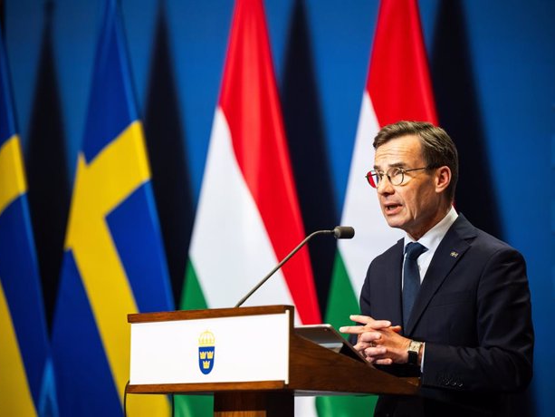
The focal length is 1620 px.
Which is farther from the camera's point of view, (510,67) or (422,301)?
(510,67)

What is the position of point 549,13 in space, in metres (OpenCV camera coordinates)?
(1.24, -0.89, 7.40)

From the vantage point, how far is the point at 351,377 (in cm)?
376

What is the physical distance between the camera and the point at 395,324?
4.97m

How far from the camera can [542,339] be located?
6990mm

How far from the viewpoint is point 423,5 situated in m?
7.89

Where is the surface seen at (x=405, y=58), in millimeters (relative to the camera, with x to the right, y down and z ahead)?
(579, -679, 7335)

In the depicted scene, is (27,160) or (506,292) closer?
(506,292)

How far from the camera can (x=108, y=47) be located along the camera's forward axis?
28.2 feet

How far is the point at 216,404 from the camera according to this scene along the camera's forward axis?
387 centimetres

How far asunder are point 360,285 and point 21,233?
7.47ft

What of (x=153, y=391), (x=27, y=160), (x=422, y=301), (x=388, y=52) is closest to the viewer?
(x=153, y=391)

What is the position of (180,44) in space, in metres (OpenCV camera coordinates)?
(-0.54, -0.91, 9.04)

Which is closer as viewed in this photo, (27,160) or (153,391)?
(153,391)

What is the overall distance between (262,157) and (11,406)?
1958 millimetres

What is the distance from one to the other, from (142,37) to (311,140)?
150 centimetres

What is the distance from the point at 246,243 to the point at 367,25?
4.50ft

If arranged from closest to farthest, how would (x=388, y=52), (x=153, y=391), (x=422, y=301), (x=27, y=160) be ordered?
1. (x=153, y=391)
2. (x=422, y=301)
3. (x=388, y=52)
4. (x=27, y=160)

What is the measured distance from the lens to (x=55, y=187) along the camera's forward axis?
943cm

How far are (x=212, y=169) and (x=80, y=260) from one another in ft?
3.05

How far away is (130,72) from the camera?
8.47 meters

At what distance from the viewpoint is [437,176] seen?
528 centimetres

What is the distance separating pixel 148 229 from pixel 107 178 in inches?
18.3
